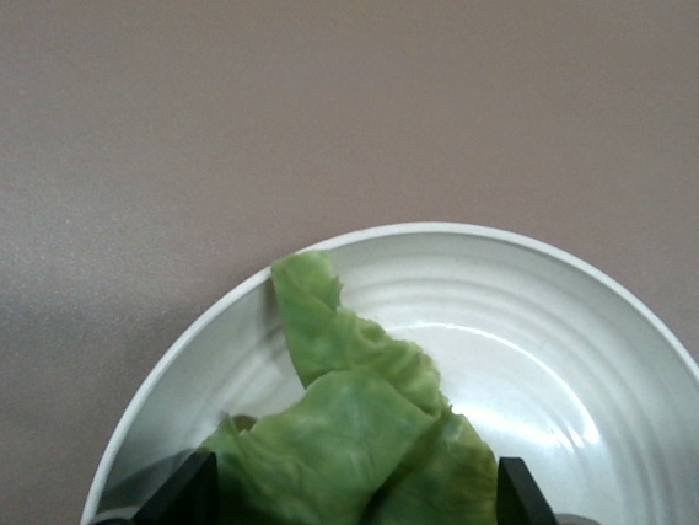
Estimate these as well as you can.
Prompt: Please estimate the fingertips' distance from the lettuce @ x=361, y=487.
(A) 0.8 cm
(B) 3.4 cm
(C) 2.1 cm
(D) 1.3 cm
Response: (B)

